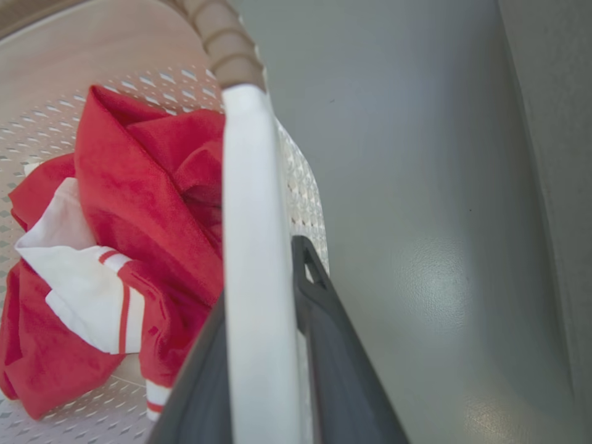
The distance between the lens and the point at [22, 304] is 17.9 centimeters.
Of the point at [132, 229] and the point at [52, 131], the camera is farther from the point at [52, 131].
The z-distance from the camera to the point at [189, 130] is 15.4 centimeters.
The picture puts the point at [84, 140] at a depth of 14.6 centimeters.
